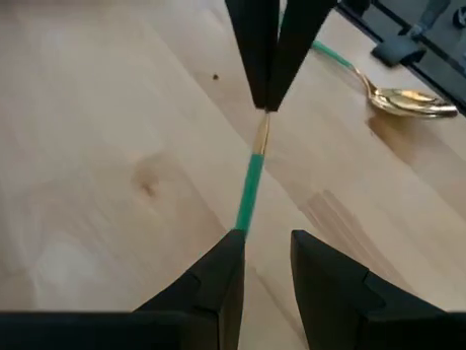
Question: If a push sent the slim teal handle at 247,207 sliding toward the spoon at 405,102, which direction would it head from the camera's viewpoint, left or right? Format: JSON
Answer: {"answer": "right"}

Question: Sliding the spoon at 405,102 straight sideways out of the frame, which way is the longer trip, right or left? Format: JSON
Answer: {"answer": "left"}

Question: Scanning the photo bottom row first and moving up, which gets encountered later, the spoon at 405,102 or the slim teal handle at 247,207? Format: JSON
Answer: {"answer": "the spoon"}

